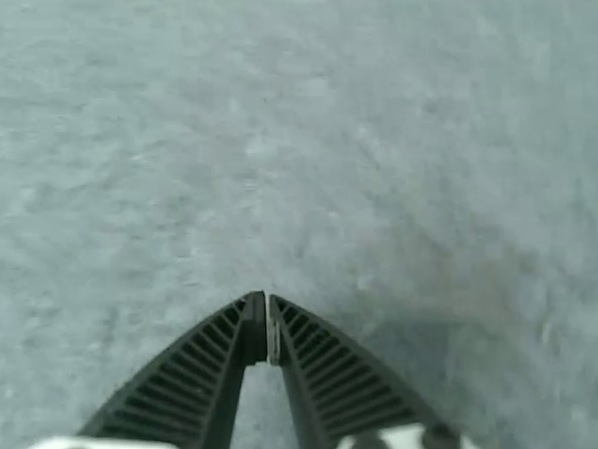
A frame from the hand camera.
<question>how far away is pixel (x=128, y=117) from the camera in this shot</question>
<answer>About 20.5 cm</answer>
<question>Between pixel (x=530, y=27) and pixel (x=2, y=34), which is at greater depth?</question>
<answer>Pixel (x=530, y=27)</answer>
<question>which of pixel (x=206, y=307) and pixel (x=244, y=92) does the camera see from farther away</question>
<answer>Pixel (x=244, y=92)</answer>
